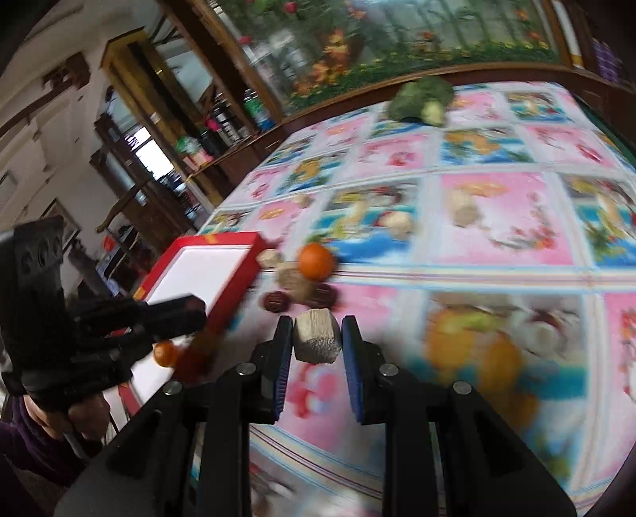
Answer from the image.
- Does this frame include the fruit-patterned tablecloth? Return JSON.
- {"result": true}
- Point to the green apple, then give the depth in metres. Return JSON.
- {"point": null, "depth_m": null}
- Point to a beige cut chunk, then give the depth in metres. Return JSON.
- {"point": [317, 336], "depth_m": 0.11}
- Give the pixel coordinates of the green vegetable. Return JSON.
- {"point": [421, 100]}
